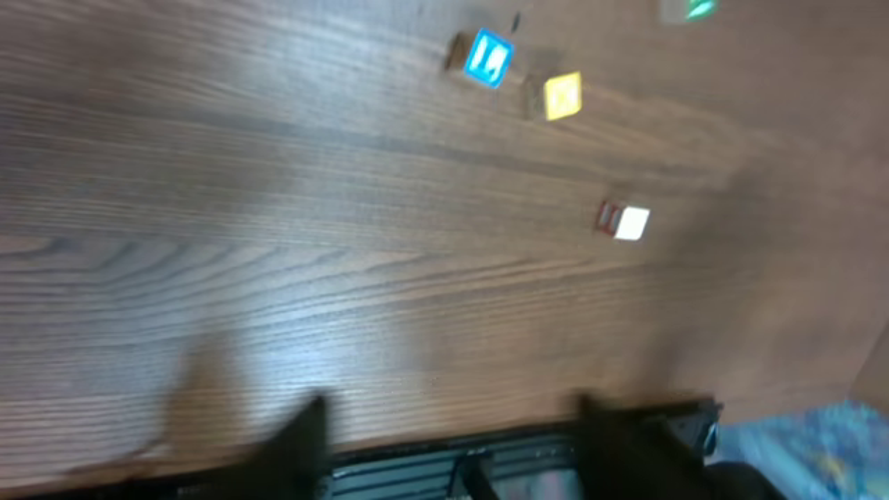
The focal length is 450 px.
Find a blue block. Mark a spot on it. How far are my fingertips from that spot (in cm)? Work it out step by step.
Where the fingertips would meet: pixel (442, 411), depth ≈ 9.5 cm
Blue block: pixel (492, 50), depth ≈ 31.4 cm
Ahead = object depth - fingertip depth = 31.4 - 9.5 = 21.9 cm
Right of the fingertips ≈ 3.3 cm
Down from the fingertips ≈ -17.4 cm
Total distance = √(ahead² + right² + down²) = √(21.9² + 3.3² + (-17.4)²) = 28.2 cm
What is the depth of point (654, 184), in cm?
46.0
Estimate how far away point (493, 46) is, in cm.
31.3
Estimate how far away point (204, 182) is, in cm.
30.3
